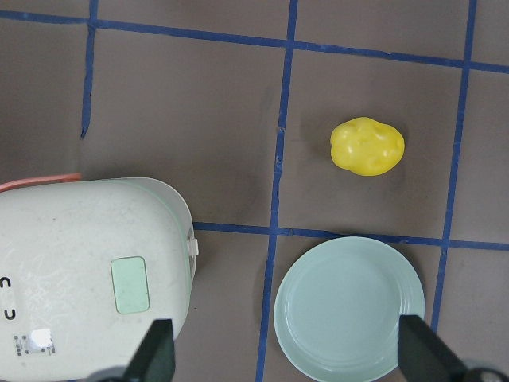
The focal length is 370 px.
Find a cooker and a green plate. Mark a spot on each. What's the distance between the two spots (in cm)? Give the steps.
Cooker: pixel (87, 270), depth ≈ 28.9 cm
Green plate: pixel (349, 310), depth ≈ 49.2 cm
Gap in the image plane ≈ 27.4 cm
Depth gap = 49.2 - 28.9 = 20.3 cm
Straight-line distance = √(gap in the image plane² + depth gap²) = √(27.4² + 20.3²) = 34.1 cm
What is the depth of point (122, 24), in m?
0.452
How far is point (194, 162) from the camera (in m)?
0.470
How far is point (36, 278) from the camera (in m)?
0.285
